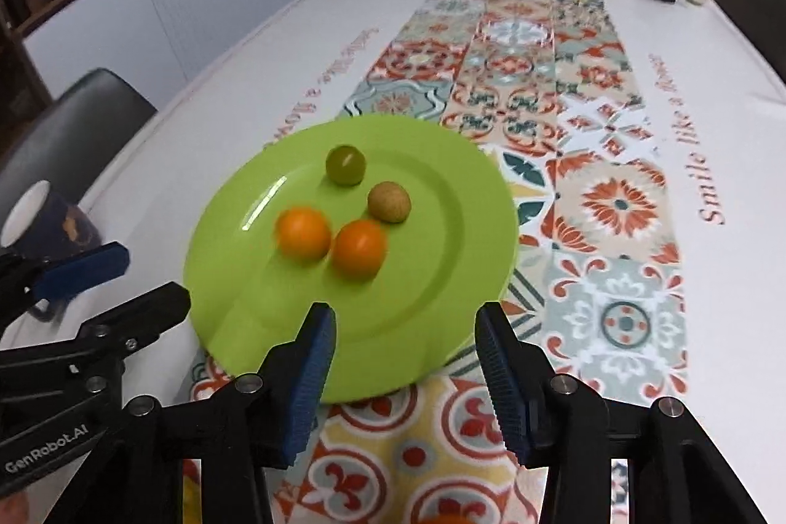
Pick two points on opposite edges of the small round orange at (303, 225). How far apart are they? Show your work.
True size ≈ 3.2 cm
Endpoints: (303, 206), (303, 261)
Apparent size = 261 - 206 = 55 px
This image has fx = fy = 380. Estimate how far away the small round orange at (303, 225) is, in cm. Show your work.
Distance = focal length * true size / apparent size = 380 * 3.2 / 55 = 22.1 cm
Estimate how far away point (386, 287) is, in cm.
21.5
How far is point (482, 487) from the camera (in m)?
0.141
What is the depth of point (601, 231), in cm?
22.4
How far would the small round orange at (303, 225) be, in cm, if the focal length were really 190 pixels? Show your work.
Distance = focal length * true size / apparent size = 190 * 3.2 / 55 = 11.1 cm
